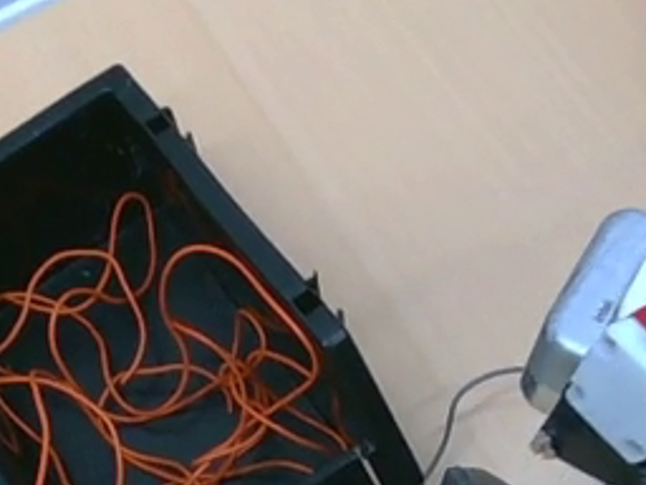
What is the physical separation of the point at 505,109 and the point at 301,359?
0.15 metres

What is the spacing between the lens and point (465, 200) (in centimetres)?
41.1

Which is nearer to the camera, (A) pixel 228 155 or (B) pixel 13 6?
(A) pixel 228 155

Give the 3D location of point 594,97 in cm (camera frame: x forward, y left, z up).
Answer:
(43.0, -11.1, 5.8)

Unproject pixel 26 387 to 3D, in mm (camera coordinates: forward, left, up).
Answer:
(376, 116, -56)

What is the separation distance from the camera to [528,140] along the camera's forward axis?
423mm

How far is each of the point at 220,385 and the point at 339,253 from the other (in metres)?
0.07

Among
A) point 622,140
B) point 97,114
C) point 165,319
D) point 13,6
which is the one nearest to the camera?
point 97,114

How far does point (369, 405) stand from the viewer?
312 mm

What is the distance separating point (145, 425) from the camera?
367mm

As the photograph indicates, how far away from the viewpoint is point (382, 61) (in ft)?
1.48

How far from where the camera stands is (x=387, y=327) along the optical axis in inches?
15.19

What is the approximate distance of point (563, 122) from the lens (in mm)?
426

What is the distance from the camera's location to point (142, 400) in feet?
1.22

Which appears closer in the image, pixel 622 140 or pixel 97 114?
pixel 97 114

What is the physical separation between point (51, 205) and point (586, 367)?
260 mm

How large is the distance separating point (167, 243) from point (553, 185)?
0.517 ft

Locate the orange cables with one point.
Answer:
[145,377]
